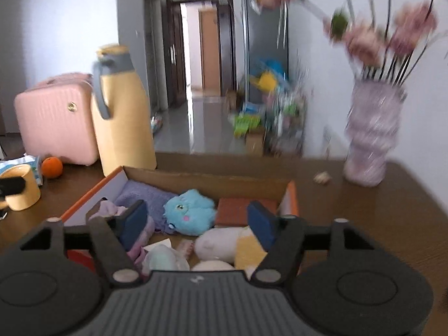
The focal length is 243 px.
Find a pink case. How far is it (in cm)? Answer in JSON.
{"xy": [57, 121], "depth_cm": 58.2}
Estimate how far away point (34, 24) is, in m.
2.617
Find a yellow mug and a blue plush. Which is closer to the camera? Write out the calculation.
Yellow mug: at (32, 194), depth ≈ 45.9 cm
Blue plush: at (189, 212), depth ≈ 38.1 cm
Depths: 38.1 < 45.9
Closer: blue plush
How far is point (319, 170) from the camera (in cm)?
55.2
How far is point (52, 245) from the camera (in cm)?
7.2
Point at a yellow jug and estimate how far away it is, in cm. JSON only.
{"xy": [124, 112], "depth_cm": 50.3}
